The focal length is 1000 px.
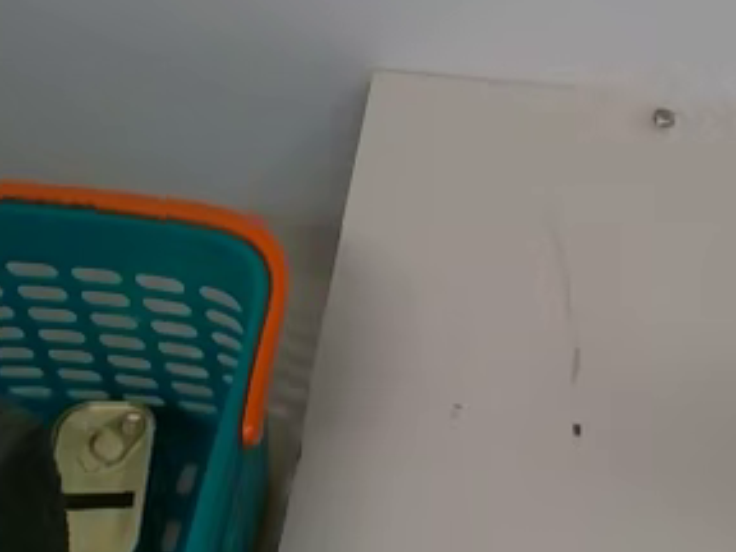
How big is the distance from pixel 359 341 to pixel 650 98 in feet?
0.777

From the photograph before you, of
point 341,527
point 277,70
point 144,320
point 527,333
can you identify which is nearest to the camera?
point 341,527

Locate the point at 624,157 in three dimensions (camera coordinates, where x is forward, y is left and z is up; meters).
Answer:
(0.558, -0.146, 0.068)

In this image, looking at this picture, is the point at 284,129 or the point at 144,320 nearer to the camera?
the point at 144,320

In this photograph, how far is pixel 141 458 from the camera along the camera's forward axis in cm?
56.5

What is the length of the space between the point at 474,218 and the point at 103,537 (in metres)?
0.260

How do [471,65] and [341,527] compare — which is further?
[471,65]

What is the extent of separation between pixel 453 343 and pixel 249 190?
0.267m

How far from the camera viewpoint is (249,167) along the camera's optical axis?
0.693 meters

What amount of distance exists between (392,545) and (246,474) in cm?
7.4

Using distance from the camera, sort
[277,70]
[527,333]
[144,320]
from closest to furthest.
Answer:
[527,333] → [144,320] → [277,70]

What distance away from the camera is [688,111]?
0.577m

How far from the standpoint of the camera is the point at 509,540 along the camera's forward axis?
434 mm

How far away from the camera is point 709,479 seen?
443mm

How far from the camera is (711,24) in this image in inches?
21.24

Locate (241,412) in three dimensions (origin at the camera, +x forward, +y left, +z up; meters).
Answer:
(0.399, 0.049, -0.054)

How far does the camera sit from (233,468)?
38.9cm

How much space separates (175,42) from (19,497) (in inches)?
21.14

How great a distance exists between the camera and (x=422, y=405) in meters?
0.476

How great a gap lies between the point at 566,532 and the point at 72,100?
1.399ft

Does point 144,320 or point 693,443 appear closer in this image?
point 693,443

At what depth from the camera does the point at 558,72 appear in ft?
1.919

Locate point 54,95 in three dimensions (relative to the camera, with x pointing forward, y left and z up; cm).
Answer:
(66.8, 19.6, 11.4)
